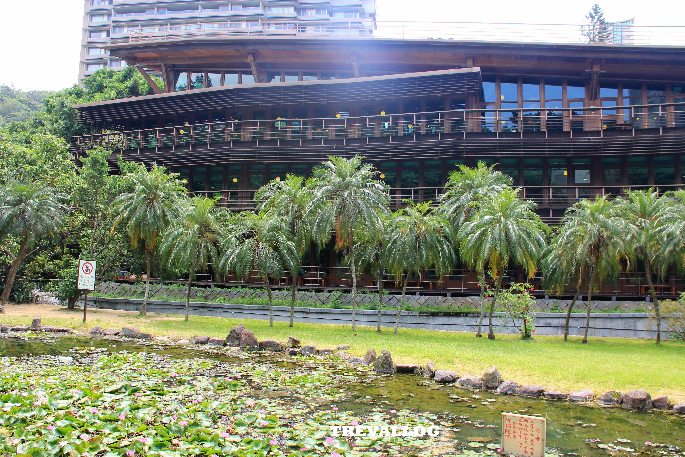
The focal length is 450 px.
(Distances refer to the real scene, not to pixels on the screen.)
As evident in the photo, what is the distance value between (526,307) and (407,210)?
6.72m

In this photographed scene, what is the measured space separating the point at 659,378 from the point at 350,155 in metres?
23.1

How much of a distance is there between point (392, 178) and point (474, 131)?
21.6 feet

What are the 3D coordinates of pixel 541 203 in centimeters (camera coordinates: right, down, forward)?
(1289, -160, 2925)

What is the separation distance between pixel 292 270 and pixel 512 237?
1025 cm

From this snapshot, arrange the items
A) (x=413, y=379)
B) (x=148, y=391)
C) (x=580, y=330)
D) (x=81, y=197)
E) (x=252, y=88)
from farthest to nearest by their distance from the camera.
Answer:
(x=252, y=88)
(x=81, y=197)
(x=580, y=330)
(x=413, y=379)
(x=148, y=391)

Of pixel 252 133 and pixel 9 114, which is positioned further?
pixel 9 114

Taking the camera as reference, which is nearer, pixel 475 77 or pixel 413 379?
pixel 413 379

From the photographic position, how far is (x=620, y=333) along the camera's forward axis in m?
21.3

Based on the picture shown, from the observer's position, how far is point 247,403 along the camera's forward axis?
871 cm

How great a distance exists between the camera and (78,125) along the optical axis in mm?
40719

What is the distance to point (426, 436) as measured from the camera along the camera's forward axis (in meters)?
7.60

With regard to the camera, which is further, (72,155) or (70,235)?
(72,155)

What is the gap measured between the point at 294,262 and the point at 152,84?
86.9ft

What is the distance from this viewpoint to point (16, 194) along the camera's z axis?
931 inches

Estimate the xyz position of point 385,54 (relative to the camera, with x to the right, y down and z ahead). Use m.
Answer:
(3.29, -13.16, 34.12)

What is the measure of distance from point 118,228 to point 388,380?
69.6 ft

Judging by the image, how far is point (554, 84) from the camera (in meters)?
32.9

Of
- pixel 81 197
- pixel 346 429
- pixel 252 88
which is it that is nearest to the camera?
pixel 346 429

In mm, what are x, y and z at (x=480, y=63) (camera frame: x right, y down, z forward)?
(10003, -11957, 32656)

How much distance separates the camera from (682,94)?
104 feet

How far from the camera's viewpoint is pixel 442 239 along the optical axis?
21062mm

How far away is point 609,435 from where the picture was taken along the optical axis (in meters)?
8.09
